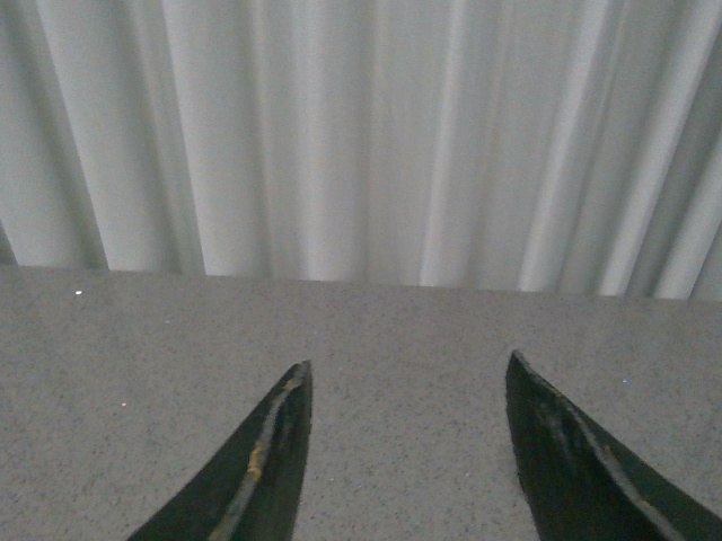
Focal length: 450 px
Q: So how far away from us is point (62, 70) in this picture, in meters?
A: Roughly 0.531 meters.
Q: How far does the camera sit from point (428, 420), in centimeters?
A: Roughly 41.3 centimeters.
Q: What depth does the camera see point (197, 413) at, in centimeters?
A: Roughly 41.9 centimeters.
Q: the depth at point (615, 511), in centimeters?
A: Roughly 6.2 centimeters.
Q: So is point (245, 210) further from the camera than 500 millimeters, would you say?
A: Yes.
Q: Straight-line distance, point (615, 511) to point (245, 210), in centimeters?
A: Roughly 62.1 centimeters.
